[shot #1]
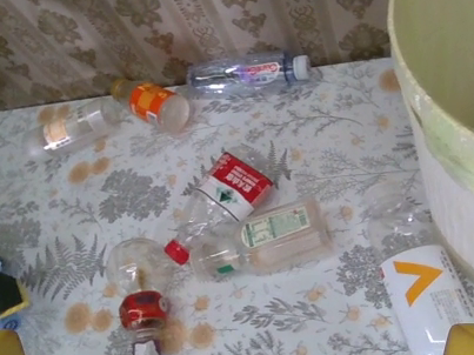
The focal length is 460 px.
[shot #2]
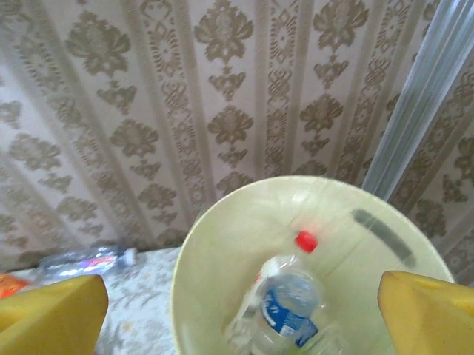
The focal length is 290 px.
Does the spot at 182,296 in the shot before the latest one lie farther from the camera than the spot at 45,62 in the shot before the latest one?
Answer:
No
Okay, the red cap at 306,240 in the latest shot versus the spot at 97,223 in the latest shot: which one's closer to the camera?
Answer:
The red cap at 306,240 in the latest shot is nearer.
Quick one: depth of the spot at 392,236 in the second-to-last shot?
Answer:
516 mm, roughly.
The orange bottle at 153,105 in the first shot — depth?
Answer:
The orange bottle at 153,105 in the first shot sits about 664 mm away.
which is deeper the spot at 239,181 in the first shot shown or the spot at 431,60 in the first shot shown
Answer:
It's the spot at 239,181 in the first shot shown.
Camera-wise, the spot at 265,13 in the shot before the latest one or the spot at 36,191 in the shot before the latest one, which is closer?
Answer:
The spot at 265,13 in the shot before the latest one, I think.
